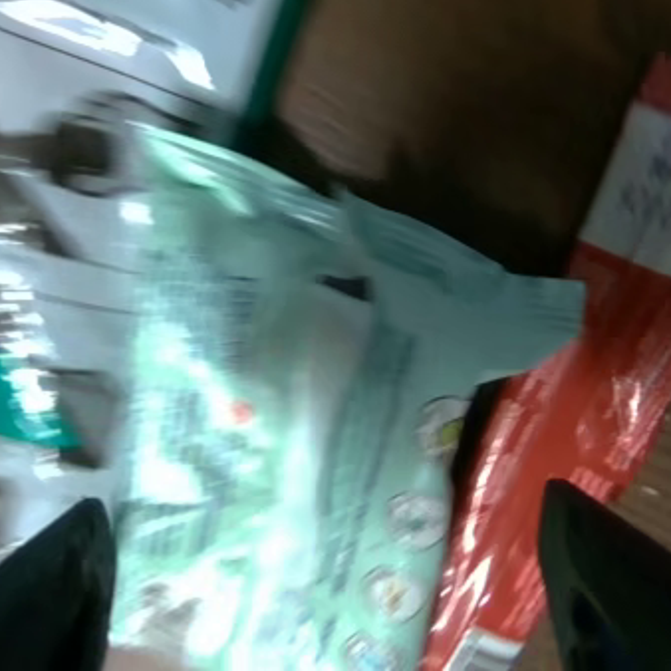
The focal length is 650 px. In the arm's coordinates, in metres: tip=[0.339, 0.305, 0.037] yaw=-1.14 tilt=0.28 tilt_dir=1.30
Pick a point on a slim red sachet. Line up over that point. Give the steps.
Slim red sachet: pixel (614, 372)
Going straight down, the gripper lands at: (339, 466)
Offset right in the picture ~ 0.049 m
Offset up in the picture ~ 0.017 m
Picture right, in the arm's axes = (cos(yaw), sin(yaw)) = (cos(-1.14), sin(-1.14)) = (0.418, -0.909)
Picture up, in the arm's axes = (-sin(yaw), cos(yaw)) = (0.909, 0.418)
Move = offset right * picture right + offset up * picture up = 0.049 * (0.418, -0.909) + 0.017 * (0.909, 0.418) = (0.036, -0.037) m
New position = tip + move = (0.339, 0.305) + (0.036, -0.037) = (0.375, 0.268) m
Length of the move = sqrt(0.036**2 + (-0.037)**2) = 0.052 m
Lined up before the move (within 0.02 m)? 0.052 >= 0.02, so no
